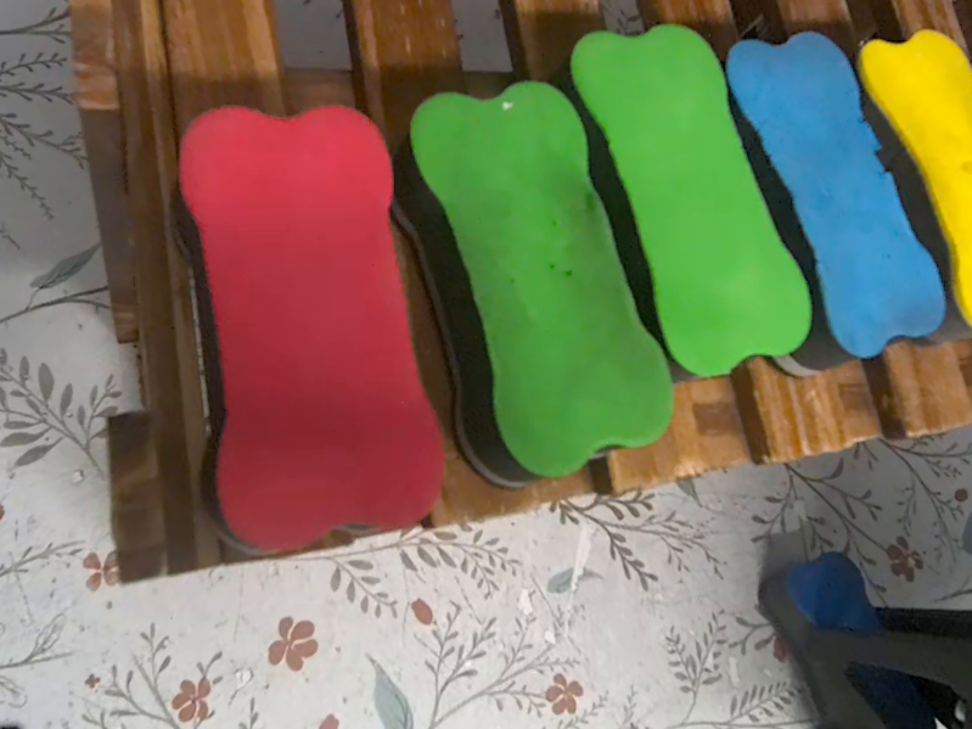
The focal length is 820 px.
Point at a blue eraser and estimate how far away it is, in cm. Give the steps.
Position in the image: (788, 79)
Edges: (780, 44), (897, 338)
Apparent size = sqrt((897 - 780)^2 + (338 - 44)^2) = 316 px
Physical size ≈ 6.6 cm
Depth = focal length * physical size / apparent size = 820 * 6.6 / 316 = 17.1 cm
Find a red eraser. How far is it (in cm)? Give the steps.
Position in the image: (326, 449)
Edges: (292, 119), (332, 529)
Apparent size = sqrt((332 - 292)^2 + (529 - 119)^2) = 412 px
Physical size ≈ 6.5 cm
Depth = focal length * physical size / apparent size = 820 * 6.5 / 412 = 12.9 cm
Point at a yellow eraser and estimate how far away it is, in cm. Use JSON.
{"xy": [919, 74], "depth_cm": 19.5}
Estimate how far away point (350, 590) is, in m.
0.291
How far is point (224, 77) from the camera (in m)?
0.163
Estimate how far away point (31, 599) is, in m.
0.261
